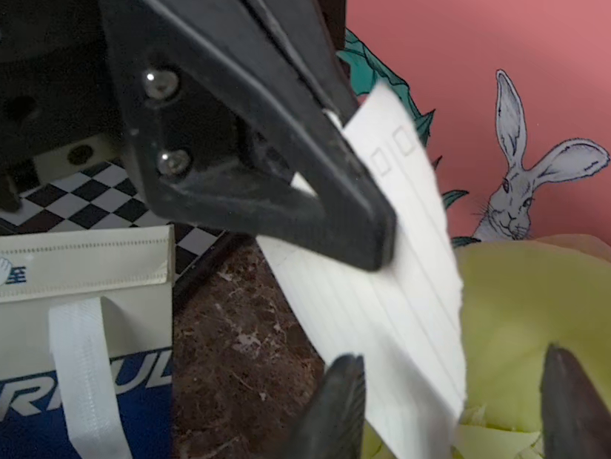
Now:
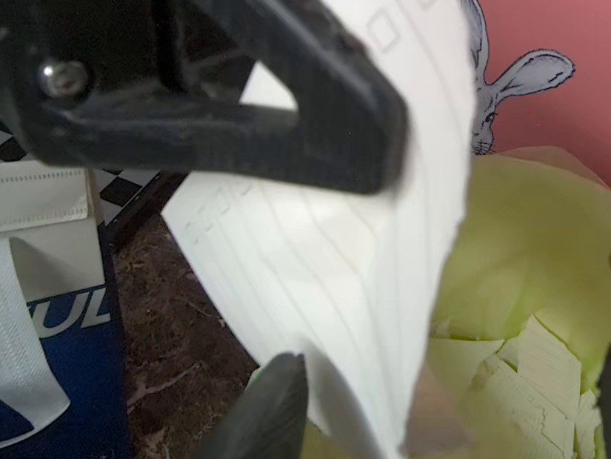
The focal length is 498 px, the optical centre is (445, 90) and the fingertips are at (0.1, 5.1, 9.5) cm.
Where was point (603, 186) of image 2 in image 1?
out of view
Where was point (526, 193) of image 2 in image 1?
[558, 279]
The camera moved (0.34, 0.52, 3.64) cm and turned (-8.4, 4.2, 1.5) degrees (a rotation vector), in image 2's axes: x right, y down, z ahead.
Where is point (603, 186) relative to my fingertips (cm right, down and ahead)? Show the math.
Same point in image 1: out of view, so can't triangulate
Depth ≈ 33.5 cm
Right of the camera ≈ 10.6 cm
Down from the camera ≈ 6.0 cm
Offset = (right, down, depth) - fingertips = (10.6, 6.0, 33.5) - (0.1, 5.1, 9.5) = (10.5, 0.9, 24.0) cm
Would closing now pinch that exact spot? no
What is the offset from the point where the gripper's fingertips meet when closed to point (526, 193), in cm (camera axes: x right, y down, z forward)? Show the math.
Same point in image 1: (558, 279)
Lens distortion: small
Without the rotation = (558, 279) rotated by (8.4, -4.2, -1.5) degrees = (520, 195)
Disparity in x = 520 - 526 = -6 px, too small to triangulate
Depth ≈ 34.6 cm
Right of the camera ≈ 5.6 cm
Down from the camera ≈ 6.7 cm
Offset = (right, down, depth) - fingertips = (5.6, 6.7, 34.6) - (0.1, 5.1, 9.5) = (5.5, 1.6, 25.1) cm
Would closing now pinch that exact spot? no
